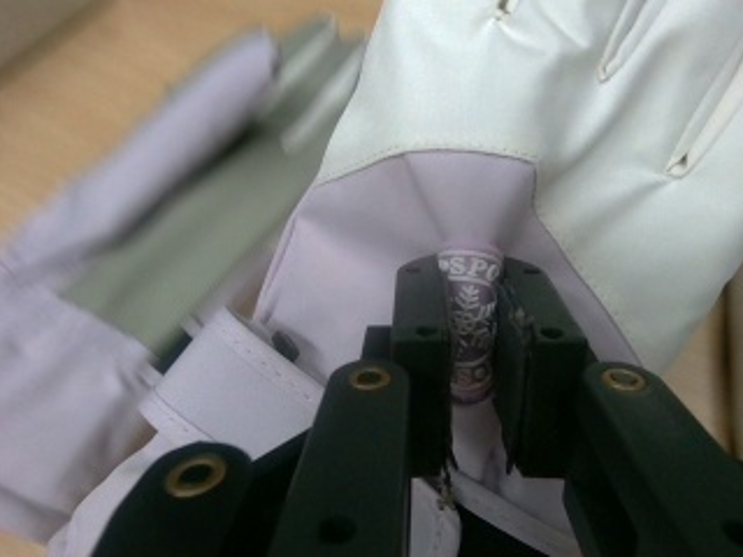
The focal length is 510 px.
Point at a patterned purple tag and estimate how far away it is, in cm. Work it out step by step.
Pixel: (470, 268)
Edges: (470, 251), (470, 402)
Size in the image = 402 - 251 = 151 px
Real size: about 2.9 cm
Distance from the camera = focal length * real size / size in the image = 510 * 2.9 / 151 = 9.8 cm
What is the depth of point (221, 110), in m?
0.189
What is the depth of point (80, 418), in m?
0.158
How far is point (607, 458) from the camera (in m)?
0.061
